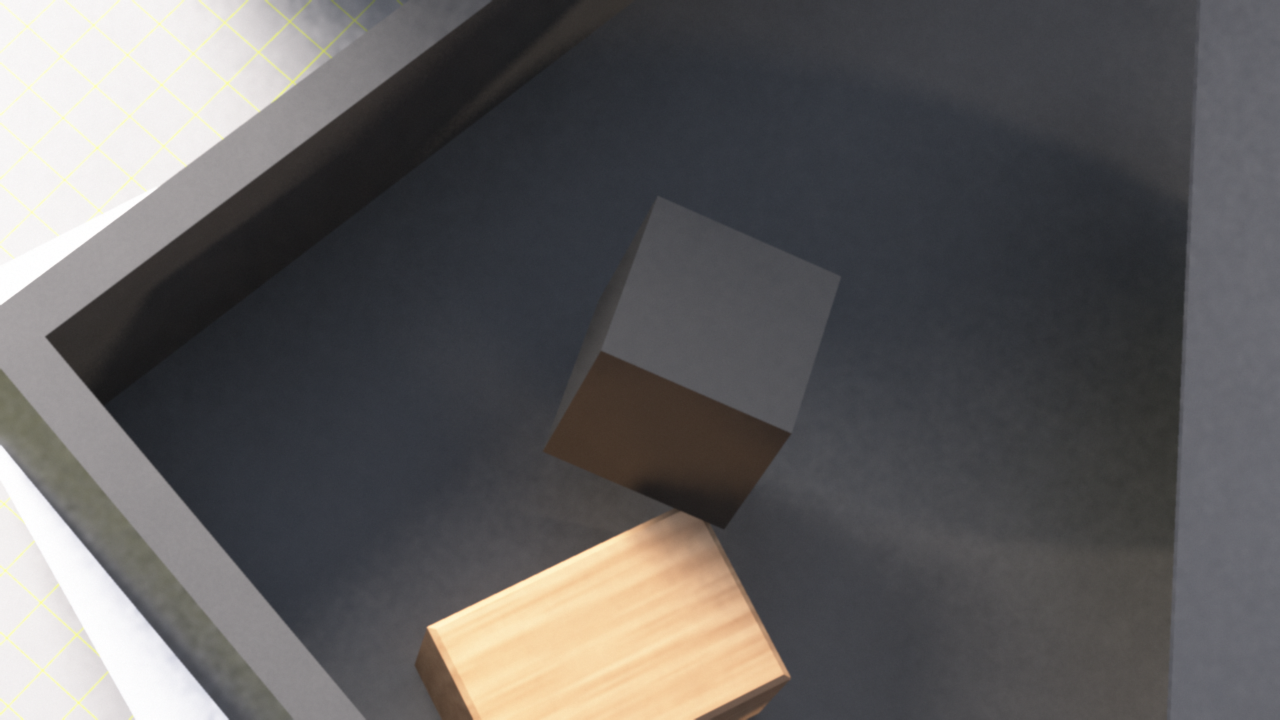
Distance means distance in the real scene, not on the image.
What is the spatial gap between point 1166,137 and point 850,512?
0.112 metres

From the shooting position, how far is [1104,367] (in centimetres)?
68.8

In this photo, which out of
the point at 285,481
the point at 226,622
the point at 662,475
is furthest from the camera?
the point at 285,481

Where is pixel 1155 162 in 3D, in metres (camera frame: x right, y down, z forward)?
(0.112, -0.043, 0.703)

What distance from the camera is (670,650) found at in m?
0.617

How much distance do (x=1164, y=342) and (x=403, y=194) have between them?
0.165 metres

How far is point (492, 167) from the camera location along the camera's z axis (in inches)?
26.87

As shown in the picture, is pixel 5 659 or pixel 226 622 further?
pixel 5 659

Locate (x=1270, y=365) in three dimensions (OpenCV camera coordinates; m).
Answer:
(0.115, 0.001, 0.594)

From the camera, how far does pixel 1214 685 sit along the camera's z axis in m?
0.594

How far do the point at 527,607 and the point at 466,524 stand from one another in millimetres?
48

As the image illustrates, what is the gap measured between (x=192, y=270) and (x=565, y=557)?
0.099m

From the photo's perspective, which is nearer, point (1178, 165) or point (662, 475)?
point (662, 475)

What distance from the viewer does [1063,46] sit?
27.86 inches

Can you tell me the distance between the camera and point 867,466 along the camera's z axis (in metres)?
0.675

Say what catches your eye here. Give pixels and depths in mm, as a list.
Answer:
- cube [693, 364]: 595 mm

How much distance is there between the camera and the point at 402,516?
65.9 cm

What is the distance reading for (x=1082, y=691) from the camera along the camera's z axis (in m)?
0.667
